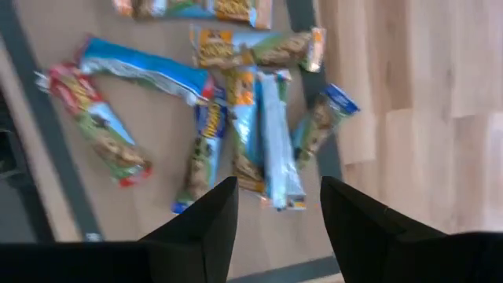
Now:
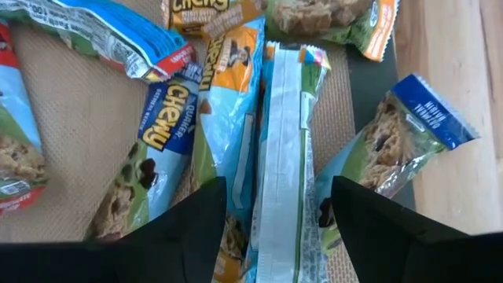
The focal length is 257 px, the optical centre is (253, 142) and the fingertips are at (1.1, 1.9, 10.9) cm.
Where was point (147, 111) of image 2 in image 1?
[199, 119]
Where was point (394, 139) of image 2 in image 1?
[325, 117]
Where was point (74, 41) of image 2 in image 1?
[139, 82]
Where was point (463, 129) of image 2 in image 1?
[355, 106]
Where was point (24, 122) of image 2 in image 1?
[122, 133]
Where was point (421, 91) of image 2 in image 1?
[336, 92]
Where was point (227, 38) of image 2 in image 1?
[238, 78]
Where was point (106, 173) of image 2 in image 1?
[177, 152]
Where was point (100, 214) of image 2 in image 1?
[189, 174]
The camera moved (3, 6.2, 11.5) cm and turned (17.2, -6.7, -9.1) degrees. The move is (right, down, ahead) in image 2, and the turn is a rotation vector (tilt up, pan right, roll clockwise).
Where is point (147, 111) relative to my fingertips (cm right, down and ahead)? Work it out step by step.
In image 1: (199, 119)
Lens distortion: small
Corrected for the turn = (199, 119) rotated by (-17.2, 6.7, 9.1) degrees = (227, 191)
Parallax in x = 227 - 147 = 80 px
Pixels from centre = 227 - 253 = -26 px
Depth = (focal length * move right - pixels from centre * move ahead) / parallax = (257 * 3 - (-26) * 11.5) / 80 = (771 - (-299)) / 80 = 1070 / 80 = 13.4 cm
Right of the camera = (x - centre x) * depth / focal length = (147 - 253) * 13.4 / 257 = -5.5 cm
Down from the camera = (y - centre y) * depth / focal length = (111 - 142) * 13.4 / 257 = -1.6 cm
Offset = (right, down, depth) - fingertips = (-5.5, -1.6, 13.4) - (1.1, 1.9, 10.9) = (-6.6, -3.5, 2.5) cm
Would closing now pinch that exact spot? no
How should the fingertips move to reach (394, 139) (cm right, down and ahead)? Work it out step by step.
In image 1: (325, 117)
Lens distortion: small
Corrected for the turn = (325, 117) rotated by (-17.2, 6.7, 9.1) degrees = (358, 210)
Parallax in y = 210 - 139 = 71 px
Pixels from centre = 210 - 142 = 68 px
Depth = (focal length * move down - pixels from centre * move ahead) / parallax = (257 * 6.2 - 68 * 11.5) / 71 = (1593.4 - 782) / 71 = 811.4 / 71 = 11.4 cm
Right of the camera = (x - centre x) * depth / focal length = (394 - 253) * 11.4 / 257 = 6.3 cm
Down from the camera = (y - centre y) * depth / focal length = (139 - 142) * 11.4 / 257 = -0.1 cm
Offset = (right, down, depth) - fingertips = (6.3, -0.1, 11.4) - (1.1, 1.9, 10.9) = (5.2, -2.0, 0.5) cm
Would closing now pinch that exact spot? no
